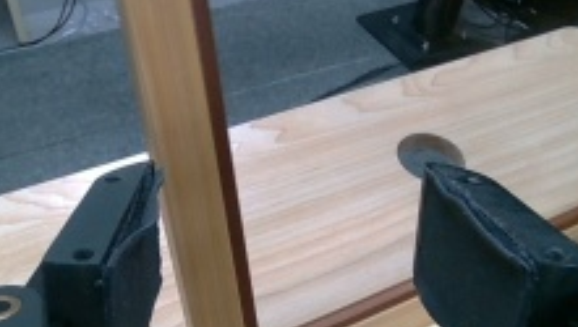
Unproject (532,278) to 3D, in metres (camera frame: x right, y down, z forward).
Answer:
(0.030, 0.014, 0.073)

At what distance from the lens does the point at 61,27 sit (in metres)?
1.56

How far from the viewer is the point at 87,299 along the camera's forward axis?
69mm

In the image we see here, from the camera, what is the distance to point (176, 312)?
0.32 metres

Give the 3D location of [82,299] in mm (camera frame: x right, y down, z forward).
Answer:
(-26, 17, 69)

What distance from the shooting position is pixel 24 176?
1.20 m

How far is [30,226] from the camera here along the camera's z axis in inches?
13.51

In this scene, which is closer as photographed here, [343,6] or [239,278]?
[239,278]

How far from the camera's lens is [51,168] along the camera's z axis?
1.22 m

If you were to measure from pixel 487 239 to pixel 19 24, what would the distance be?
5.317 feet

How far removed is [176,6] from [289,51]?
1.59 meters

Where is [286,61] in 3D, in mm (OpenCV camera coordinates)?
(-12, -299, 1683)

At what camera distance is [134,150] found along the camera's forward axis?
128.9 centimetres

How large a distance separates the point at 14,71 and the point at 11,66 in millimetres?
22

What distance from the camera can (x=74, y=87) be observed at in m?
1.41

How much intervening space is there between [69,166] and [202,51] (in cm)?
117.4

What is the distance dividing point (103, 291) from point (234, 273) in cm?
11.8

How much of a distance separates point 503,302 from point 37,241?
1.041 ft

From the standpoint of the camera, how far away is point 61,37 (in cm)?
153.6
